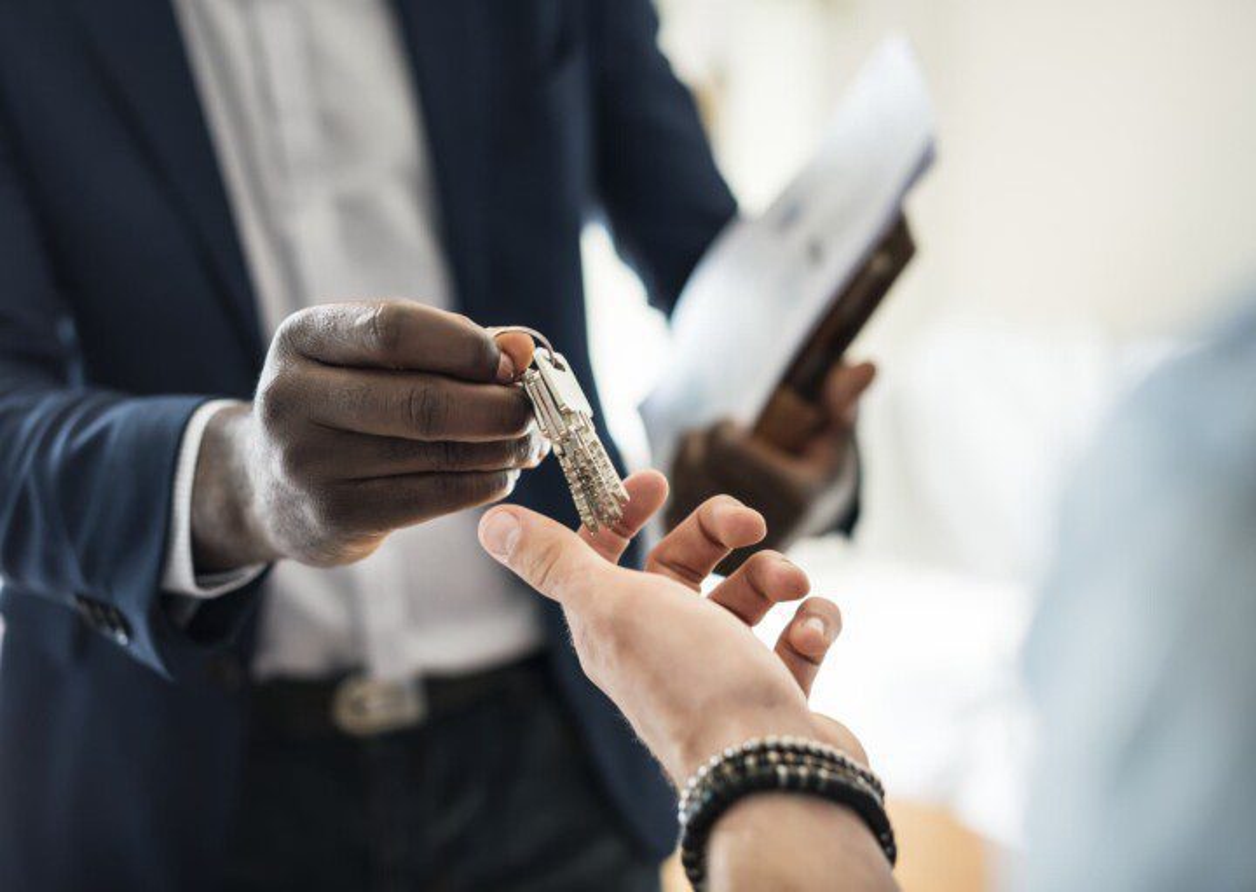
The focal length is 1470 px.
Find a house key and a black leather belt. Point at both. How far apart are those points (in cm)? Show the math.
House key: pixel (573, 435), depth ≈ 47.0 cm
Black leather belt: pixel (382, 699), depth ≈ 74.7 cm
Offset in the image plane ≈ 16.9 cm
Depth offset = 74.7 − 47.0 = 27.7 cm
Total distance = √(offset in the image plane² + depth offset²) = √(16.9² + 27.7²) = 32.4 cm
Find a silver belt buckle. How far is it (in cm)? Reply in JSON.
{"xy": [377, 706], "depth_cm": 74.6}
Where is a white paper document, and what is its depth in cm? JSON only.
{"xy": [792, 255], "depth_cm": 63.8}
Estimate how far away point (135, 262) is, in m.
0.661
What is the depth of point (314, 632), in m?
0.737
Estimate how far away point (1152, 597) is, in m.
0.608
